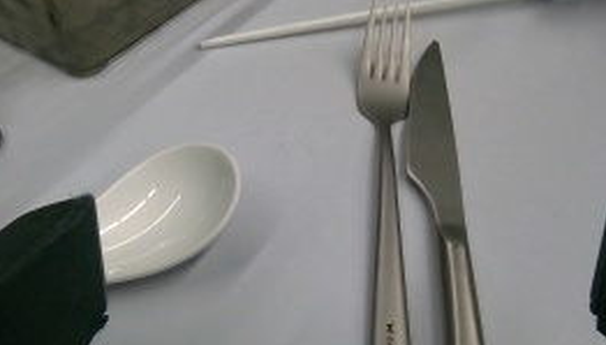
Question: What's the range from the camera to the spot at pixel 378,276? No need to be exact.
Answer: About 0.17 metres.

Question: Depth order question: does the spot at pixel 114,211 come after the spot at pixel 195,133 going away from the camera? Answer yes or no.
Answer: No.

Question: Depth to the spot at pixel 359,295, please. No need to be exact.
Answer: About 0.16 metres.

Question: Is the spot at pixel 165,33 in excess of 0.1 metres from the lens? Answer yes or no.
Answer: Yes.

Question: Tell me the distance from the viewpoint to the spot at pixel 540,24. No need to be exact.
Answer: About 0.28 metres.

